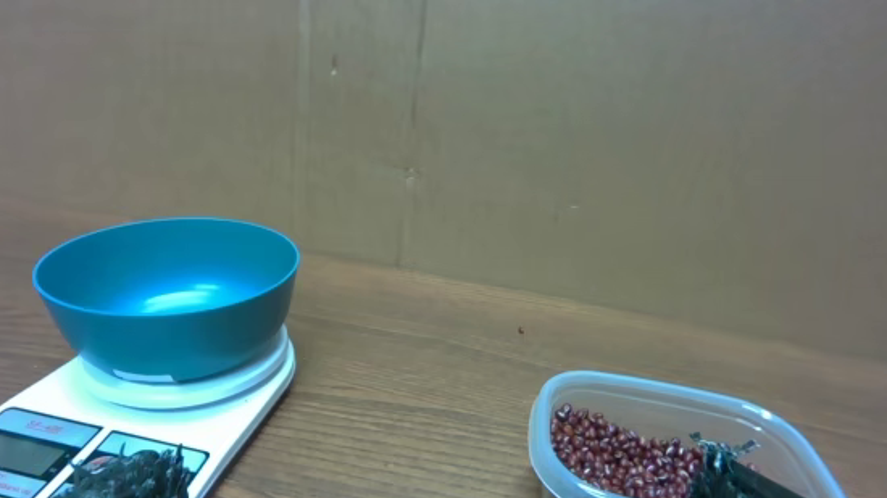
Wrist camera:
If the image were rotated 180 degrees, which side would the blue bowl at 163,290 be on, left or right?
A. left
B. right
B. right
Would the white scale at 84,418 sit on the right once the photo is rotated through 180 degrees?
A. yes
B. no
A. yes
